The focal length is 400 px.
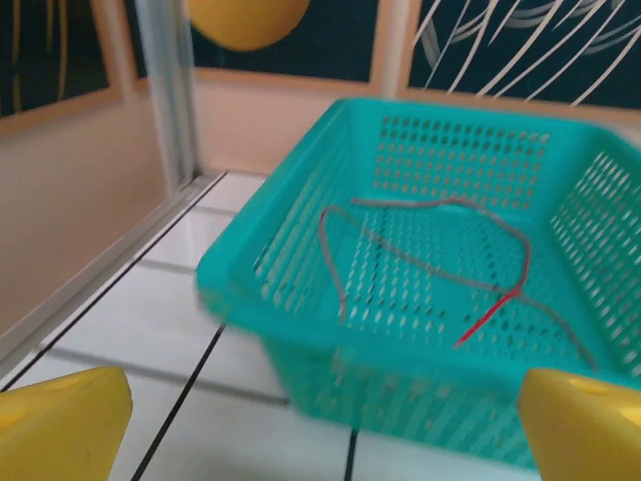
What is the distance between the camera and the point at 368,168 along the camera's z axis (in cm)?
43.5

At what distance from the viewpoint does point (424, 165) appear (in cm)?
42.3

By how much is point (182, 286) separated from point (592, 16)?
0.450m

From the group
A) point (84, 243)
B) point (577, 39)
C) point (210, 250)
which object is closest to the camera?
point (210, 250)

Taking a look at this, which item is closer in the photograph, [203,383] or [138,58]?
[203,383]

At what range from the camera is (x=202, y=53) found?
0.468 metres

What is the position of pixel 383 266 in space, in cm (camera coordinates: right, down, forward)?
(5.5, 2.0, 33.9)

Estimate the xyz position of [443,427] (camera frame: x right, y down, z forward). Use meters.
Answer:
(0.056, 0.083, 0.177)

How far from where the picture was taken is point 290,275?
234 mm

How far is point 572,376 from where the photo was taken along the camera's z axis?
0.085 metres

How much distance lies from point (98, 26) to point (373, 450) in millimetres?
420

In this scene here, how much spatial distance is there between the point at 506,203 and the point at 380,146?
0.147 metres

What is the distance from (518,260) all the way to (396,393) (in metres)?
0.250

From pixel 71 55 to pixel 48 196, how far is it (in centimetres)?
12.8

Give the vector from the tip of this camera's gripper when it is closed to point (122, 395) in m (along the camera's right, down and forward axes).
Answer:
(-0.048, 0.002, -0.001)

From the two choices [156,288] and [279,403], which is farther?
[156,288]

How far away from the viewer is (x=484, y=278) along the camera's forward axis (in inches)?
13.05

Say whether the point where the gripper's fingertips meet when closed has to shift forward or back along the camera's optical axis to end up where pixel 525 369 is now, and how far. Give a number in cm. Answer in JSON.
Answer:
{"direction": "forward", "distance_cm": 2.8}

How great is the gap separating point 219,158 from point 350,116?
205 millimetres

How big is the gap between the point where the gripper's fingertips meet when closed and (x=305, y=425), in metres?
0.138

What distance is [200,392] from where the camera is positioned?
229mm

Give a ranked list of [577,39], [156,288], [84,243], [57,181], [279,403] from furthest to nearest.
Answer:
[577,39], [84,243], [57,181], [156,288], [279,403]

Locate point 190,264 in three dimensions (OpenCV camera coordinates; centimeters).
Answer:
(-10.8, 1.8, 33.4)

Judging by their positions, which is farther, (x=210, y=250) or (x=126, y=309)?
(x=126, y=309)

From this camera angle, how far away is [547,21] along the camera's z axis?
38.5cm

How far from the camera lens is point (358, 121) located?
1.345 feet

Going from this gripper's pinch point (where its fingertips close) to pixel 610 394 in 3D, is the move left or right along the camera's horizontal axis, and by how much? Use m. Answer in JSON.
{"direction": "right", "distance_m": 0.055}
